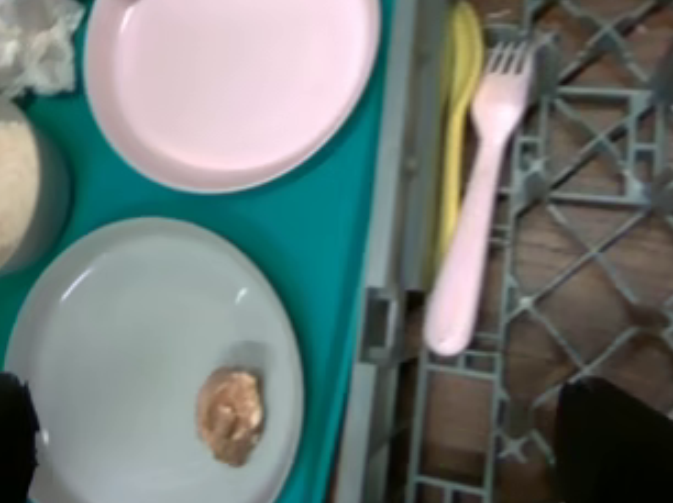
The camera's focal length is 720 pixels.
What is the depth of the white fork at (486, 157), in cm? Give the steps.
Real size ≈ 15.6 cm
Edge pixels: (440, 354), (514, 42)
Size in the image = √((514 − 440)² + (354 − 42)²) = 321 px
Depth = focal length × real size ÷ size in the image = 720 × 15.6 ÷ 321 = 35.0 cm
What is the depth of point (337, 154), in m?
0.401
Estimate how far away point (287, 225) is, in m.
0.402
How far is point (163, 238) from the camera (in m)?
0.414
